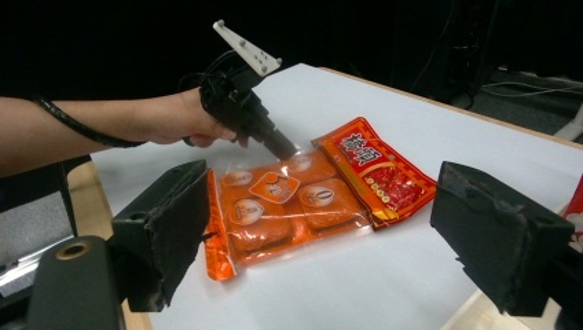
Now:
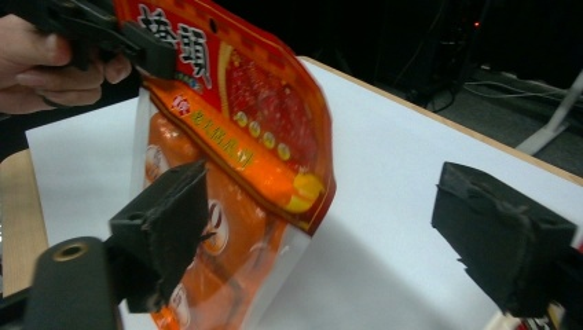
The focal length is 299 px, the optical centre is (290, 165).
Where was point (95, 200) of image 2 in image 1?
hidden
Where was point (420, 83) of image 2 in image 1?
[436, 88]
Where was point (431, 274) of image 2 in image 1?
hidden
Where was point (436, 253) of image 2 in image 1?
hidden
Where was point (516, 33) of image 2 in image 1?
[531, 32]
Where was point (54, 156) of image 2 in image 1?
[113, 164]
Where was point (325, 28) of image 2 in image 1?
[338, 44]
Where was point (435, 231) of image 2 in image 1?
hidden
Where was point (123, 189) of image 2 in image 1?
hidden
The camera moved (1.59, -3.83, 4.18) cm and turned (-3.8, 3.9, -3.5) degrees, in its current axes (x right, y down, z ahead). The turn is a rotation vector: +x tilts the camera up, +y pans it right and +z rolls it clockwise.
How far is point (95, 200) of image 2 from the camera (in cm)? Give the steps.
Same point in image 1: hidden, so can't triangulate
Estimated depth ≈ 35.0 cm
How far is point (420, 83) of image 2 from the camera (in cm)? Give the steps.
Same point in image 1: (436, 88)
Lens distortion: small
Corrected for the turn = (436, 88) rotated by (3.8, -3.9, 3.5) degrees = (419, 78)
Parallax in y = 78 - 83 = -5 px, too small to triangulate
Estimated depth ≈ 160.0 cm
